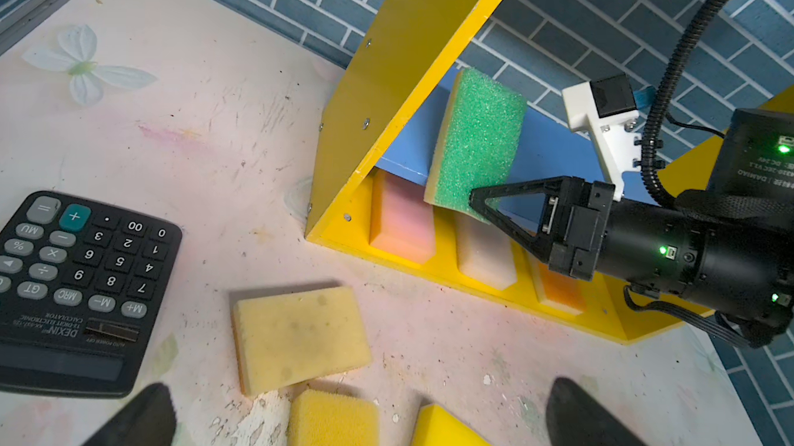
Q: If the long yellow sponge seen at (298,333) drifted to the left in the image and the black calculator seen at (47,320) didn't move, would the two get closer horizontally?
[A] yes
[B] no
A: A
Q: In standard image pixel coordinates, would the check x(the pink sponge seen at (399,213)) < x(the black calculator seen at (47,320)) pass?
[A] no
[B] yes
A: A
